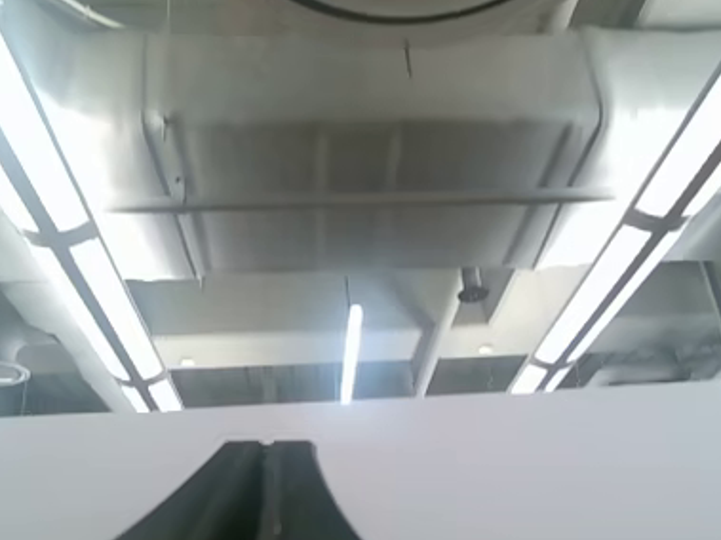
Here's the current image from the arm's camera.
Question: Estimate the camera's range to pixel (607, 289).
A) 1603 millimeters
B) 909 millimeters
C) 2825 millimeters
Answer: C

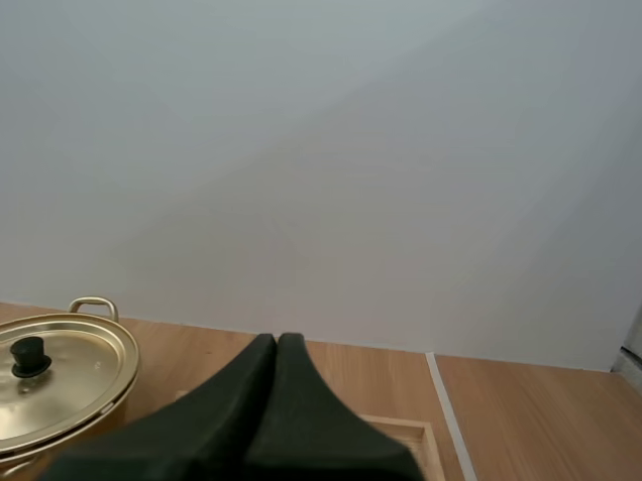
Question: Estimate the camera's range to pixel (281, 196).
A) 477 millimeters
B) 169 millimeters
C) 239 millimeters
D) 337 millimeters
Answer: A

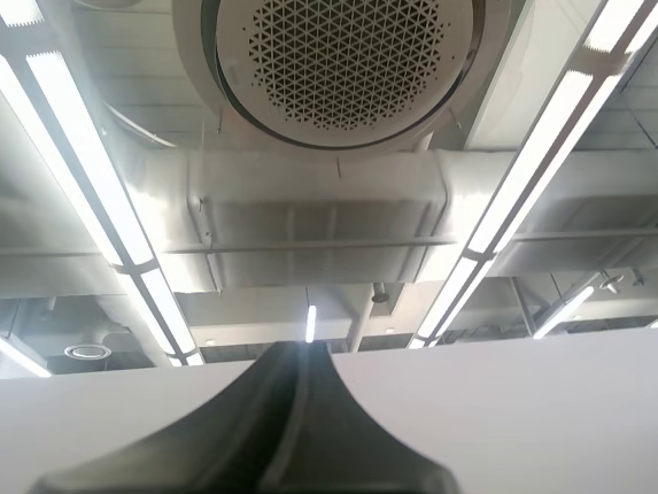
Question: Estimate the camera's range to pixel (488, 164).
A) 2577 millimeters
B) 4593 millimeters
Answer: A

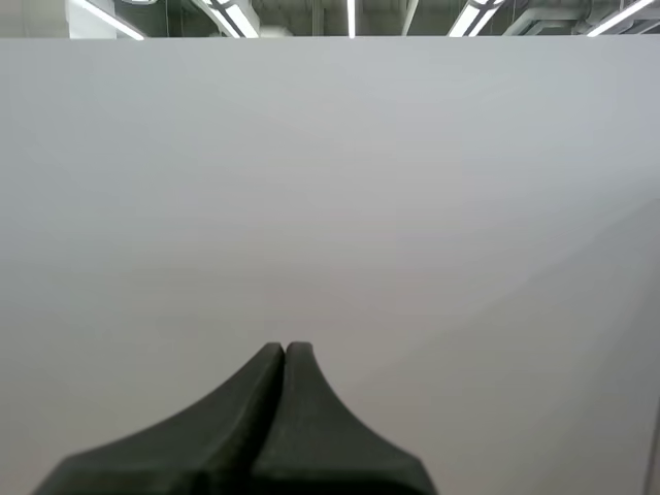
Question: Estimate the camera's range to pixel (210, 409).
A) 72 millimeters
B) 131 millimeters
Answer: A

